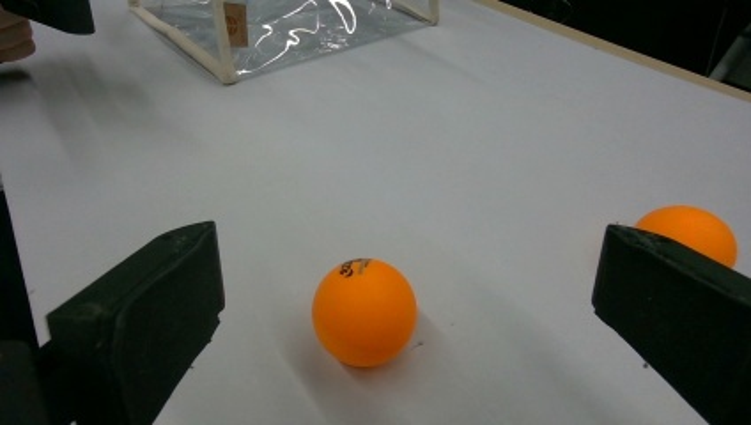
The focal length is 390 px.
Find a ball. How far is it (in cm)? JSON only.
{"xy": [363, 312], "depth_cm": 13.2}
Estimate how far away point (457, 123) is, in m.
0.284
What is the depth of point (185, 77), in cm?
30.8
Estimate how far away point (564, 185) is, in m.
0.239
